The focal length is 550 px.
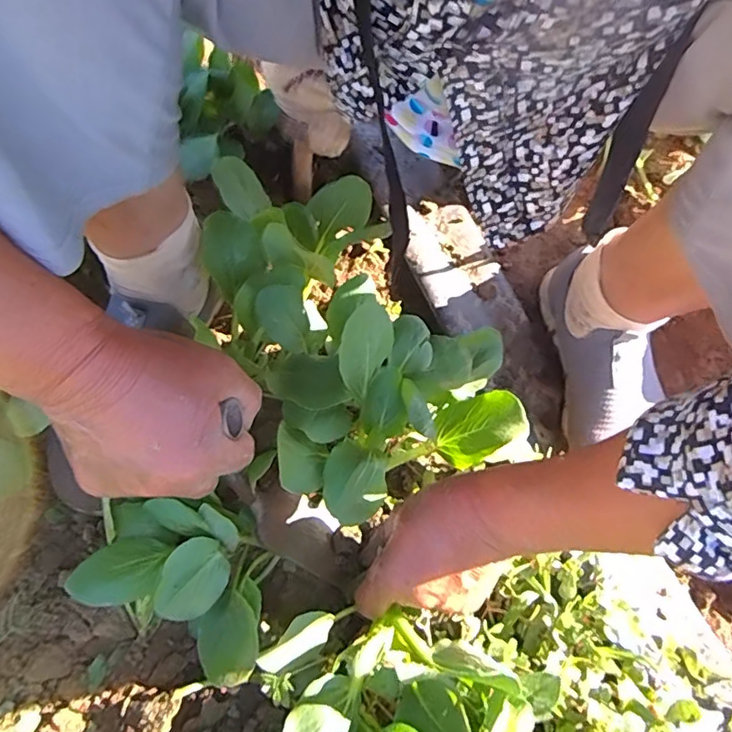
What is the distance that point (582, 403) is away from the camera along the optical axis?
48.6cm

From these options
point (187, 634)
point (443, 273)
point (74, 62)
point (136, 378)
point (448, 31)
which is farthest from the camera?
point (443, 273)

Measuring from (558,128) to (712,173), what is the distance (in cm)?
8.3

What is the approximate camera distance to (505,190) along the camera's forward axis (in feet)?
1.12

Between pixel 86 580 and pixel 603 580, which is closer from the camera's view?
pixel 86 580

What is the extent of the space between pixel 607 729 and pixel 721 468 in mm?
208

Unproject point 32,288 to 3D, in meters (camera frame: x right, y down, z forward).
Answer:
(-0.148, -0.034, 0.244)

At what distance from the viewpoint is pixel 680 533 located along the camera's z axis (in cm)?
23.9

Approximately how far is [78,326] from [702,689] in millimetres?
491

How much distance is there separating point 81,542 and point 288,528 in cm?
15.8

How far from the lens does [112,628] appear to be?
381 mm

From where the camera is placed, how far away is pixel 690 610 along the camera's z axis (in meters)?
0.45

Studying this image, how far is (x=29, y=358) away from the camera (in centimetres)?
25.0

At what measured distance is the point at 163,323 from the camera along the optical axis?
42.0 cm

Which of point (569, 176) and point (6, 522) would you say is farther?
point (6, 522)

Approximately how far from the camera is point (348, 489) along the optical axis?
0.36 metres

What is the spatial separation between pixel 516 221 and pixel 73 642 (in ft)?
1.35

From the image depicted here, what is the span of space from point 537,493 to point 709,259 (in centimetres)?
16.1

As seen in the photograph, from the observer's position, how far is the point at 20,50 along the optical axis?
18.9 cm

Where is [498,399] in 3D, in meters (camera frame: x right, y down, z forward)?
(0.099, 0.025, 0.407)

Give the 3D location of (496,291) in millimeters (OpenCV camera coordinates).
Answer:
(136, -78, 574)

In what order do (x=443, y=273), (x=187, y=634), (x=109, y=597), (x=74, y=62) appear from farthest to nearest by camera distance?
(x=443, y=273) > (x=187, y=634) > (x=109, y=597) > (x=74, y=62)

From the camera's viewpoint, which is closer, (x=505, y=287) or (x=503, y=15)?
(x=503, y=15)
